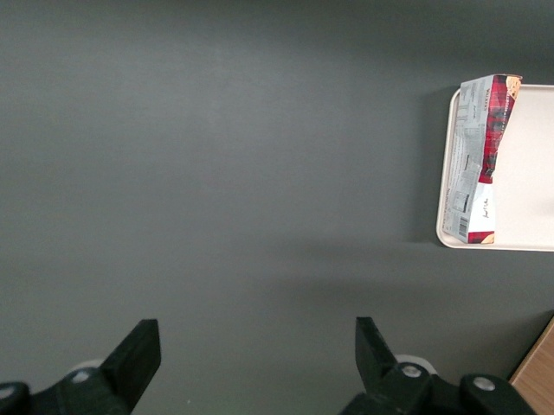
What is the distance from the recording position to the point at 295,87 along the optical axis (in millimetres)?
531

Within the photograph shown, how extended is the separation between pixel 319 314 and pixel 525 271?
36.3cm

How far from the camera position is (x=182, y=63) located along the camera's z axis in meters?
0.524

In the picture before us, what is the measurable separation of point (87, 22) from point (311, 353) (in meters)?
0.656

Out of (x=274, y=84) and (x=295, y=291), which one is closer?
(x=274, y=84)

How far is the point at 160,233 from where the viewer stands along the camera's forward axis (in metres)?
0.566

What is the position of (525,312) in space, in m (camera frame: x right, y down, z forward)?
(0.432, 0.177, 0.587)

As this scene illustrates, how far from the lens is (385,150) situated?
0.553m

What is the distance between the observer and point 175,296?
0.583 m

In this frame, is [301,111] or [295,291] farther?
[295,291]

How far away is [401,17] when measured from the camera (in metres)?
0.523

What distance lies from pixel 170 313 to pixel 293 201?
291 millimetres

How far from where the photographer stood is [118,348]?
12.2 cm

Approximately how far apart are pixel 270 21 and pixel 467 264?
51.6 centimetres

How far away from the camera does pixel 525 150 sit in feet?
1.811

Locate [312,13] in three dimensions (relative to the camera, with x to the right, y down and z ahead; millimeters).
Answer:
(52, -307, 515)
